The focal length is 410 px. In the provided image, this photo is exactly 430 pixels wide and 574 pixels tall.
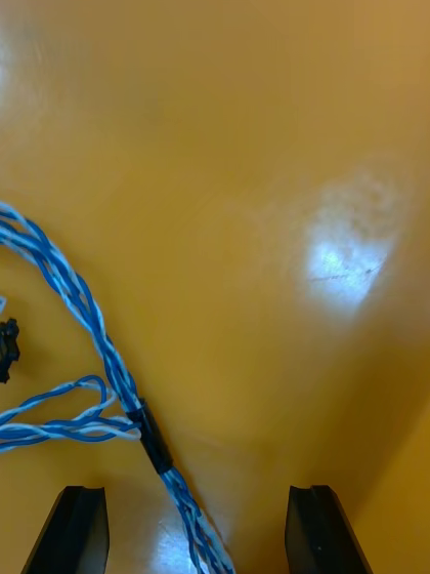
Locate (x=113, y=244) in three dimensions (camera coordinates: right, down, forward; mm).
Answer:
(-25, -10, 97)

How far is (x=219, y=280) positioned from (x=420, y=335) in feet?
0.195

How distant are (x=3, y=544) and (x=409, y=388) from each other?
0.400 feet

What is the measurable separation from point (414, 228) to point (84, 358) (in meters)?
0.092

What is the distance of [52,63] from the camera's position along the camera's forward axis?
0.292ft

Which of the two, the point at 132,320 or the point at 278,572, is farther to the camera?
the point at 278,572

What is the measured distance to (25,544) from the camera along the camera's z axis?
0.350 feet

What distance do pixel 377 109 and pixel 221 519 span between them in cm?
11.9

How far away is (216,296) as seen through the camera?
4.08 inches

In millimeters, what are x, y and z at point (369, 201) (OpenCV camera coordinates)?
(39, -22, 106)

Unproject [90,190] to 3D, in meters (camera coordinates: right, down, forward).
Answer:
(-0.029, -0.023, 0.095)

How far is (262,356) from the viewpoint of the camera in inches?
4.26

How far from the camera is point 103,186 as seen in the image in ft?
0.311

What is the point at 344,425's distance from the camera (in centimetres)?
11.6

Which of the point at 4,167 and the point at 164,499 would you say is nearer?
the point at 4,167

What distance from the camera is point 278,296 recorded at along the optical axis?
10.6 cm

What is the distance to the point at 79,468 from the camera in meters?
0.106

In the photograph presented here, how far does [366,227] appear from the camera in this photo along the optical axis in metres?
0.107

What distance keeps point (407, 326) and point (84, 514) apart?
3.78 inches

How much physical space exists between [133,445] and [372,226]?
0.086m

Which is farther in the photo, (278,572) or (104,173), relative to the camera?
(278,572)
